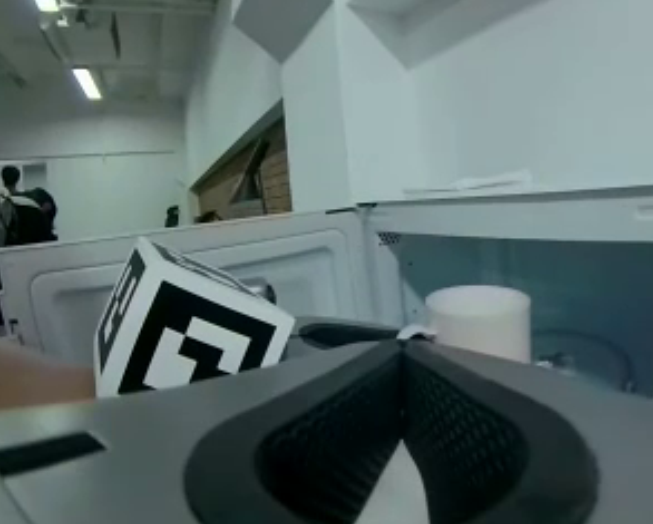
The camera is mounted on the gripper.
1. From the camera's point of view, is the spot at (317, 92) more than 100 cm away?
Nope.
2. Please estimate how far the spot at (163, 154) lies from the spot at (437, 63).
Around 612.5 cm.
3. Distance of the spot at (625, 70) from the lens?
Around 30.6 cm.
